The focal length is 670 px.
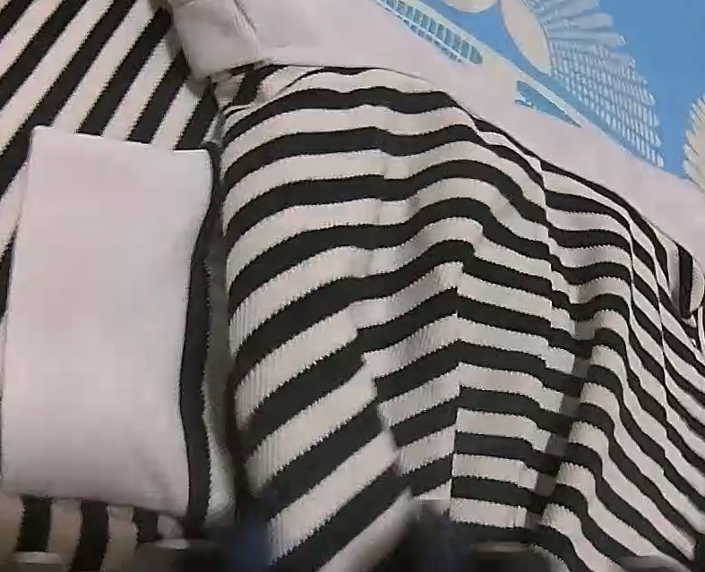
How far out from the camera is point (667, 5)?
0.478 metres

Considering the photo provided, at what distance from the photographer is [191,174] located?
7.84 inches

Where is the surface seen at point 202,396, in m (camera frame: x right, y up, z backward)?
(-0.041, -0.030, -0.177)

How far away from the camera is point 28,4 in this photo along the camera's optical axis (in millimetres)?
193

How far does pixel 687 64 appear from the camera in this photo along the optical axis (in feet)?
1.507

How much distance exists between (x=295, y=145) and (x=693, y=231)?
28.3 centimetres

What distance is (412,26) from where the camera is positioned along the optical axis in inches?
11.79

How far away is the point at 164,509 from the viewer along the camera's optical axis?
0.538ft

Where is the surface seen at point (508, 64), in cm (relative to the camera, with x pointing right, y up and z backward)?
(8.1, 11.8, -33.0)

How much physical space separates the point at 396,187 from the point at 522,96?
0.551ft

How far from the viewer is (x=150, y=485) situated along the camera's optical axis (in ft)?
0.540

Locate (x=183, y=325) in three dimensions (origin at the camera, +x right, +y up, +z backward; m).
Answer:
(-0.048, -0.011, -0.183)

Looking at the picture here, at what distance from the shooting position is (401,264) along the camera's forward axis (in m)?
0.187

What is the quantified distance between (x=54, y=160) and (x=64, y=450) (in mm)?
86

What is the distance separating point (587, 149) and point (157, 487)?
277 mm

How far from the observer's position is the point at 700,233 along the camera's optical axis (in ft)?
1.198
